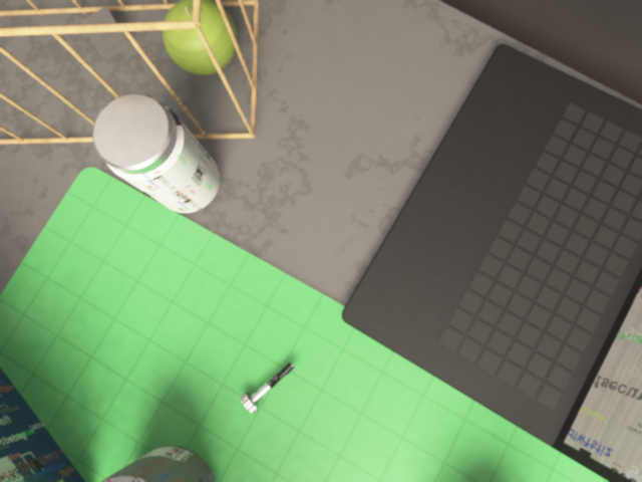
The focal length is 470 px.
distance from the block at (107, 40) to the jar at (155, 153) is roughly 0.23 metres
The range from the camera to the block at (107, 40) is 0.49 metres.
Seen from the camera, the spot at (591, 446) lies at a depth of 0.37 metres.
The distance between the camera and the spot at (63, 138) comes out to 0.49 metres.
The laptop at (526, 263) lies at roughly 0.43 metres from the camera.
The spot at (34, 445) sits 0.42 metres from the camera.
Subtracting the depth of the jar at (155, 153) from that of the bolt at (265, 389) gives 0.08 metres.
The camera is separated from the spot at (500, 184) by 0.45 metres.
